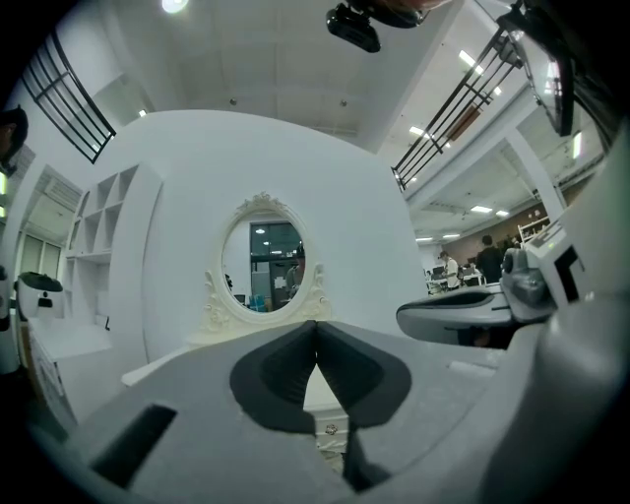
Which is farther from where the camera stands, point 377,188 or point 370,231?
point 377,188

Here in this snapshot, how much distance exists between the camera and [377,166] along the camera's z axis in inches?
43.30

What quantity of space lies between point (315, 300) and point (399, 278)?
56.1cm

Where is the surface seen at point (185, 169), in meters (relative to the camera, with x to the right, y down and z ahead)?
(-0.976, -0.616, 0.825)

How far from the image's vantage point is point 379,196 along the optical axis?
101.2cm

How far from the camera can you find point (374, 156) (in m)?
1.137

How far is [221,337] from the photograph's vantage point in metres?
0.599

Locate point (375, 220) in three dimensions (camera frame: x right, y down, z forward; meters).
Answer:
(0.409, -0.204, 0.948)

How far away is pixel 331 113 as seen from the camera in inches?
133.02

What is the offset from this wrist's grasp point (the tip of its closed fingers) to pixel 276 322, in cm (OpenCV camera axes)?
(-19.8, 29.7, 56.6)

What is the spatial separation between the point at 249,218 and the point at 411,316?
0.889 metres

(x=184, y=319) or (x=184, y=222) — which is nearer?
(x=184, y=319)

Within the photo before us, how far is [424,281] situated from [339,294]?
2.149 ft

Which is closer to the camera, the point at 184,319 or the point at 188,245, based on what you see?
the point at 184,319

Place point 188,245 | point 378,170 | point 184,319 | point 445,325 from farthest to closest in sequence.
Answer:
1. point 378,170
2. point 188,245
3. point 184,319
4. point 445,325

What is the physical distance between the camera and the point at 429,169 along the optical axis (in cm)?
219.6

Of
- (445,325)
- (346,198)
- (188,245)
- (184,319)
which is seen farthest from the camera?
(346,198)

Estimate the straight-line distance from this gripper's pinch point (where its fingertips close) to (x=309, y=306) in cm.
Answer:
65.1

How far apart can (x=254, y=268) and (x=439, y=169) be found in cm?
322.2

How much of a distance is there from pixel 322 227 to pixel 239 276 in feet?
1.777

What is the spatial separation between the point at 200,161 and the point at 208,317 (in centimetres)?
109.1

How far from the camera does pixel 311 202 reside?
35.48 inches

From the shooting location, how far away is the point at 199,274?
0.693 metres

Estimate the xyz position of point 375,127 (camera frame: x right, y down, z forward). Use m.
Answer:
(1.806, -3.687, 3.474)

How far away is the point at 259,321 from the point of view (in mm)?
664

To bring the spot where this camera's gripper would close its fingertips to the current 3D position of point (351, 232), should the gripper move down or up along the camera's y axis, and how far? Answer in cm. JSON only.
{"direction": "up", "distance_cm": 16.7}

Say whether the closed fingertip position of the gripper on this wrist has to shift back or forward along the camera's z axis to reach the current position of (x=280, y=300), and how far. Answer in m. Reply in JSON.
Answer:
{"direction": "forward", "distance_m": 0.636}
